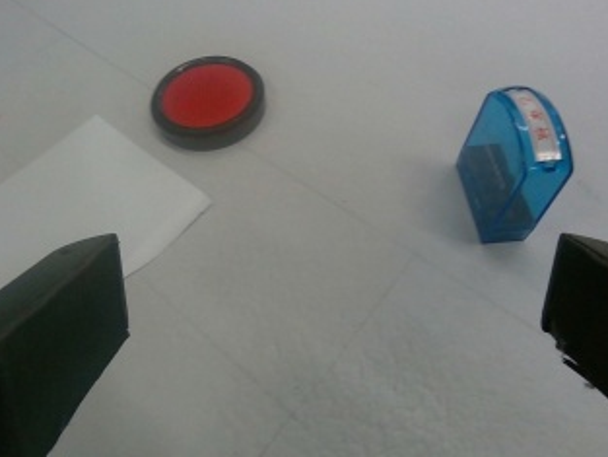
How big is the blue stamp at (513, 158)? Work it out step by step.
Physical span ≈ 6.1 cm
Endpoints: (494, 93), (534, 227)
Apparent span = sqrt((534 - 494)^2 + (227 - 93)^2) = 140 px
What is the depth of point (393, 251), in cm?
20.4
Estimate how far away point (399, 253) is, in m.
0.203
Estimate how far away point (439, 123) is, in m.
0.243
